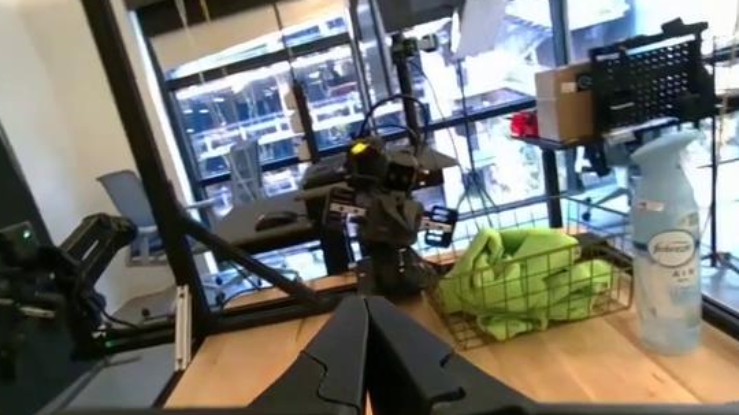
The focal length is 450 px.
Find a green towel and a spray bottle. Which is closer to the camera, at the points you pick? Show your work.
Green towel: pixel (517, 281), depth ~ 58.9 cm
Spray bottle: pixel (667, 233), depth ~ 45.1 cm
Depths: 45.1 < 58.9
Answer: spray bottle
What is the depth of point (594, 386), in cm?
47.6
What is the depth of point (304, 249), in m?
1.33
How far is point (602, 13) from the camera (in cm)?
335.7
